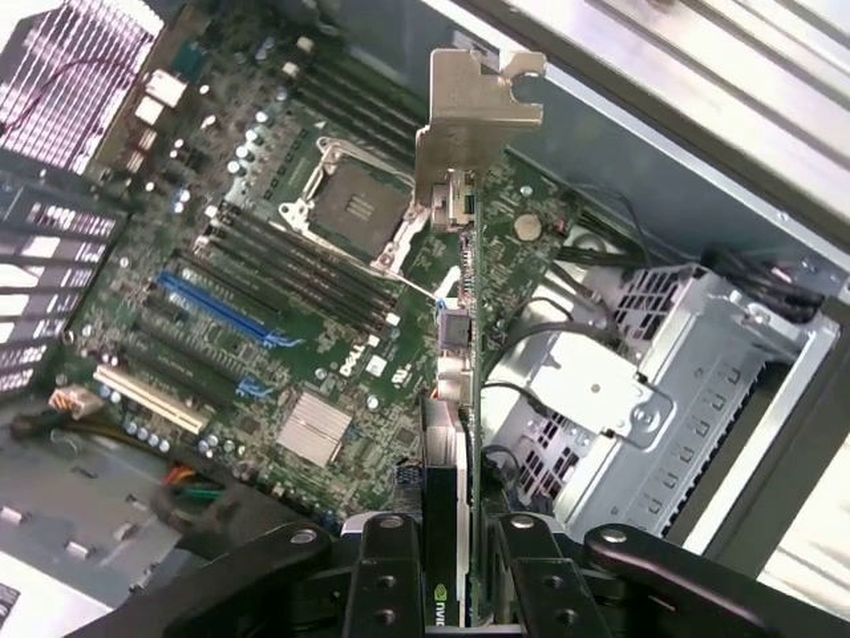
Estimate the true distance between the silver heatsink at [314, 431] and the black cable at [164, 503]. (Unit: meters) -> approximately 0.106 metres
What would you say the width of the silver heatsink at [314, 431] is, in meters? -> approximately 0.042 metres
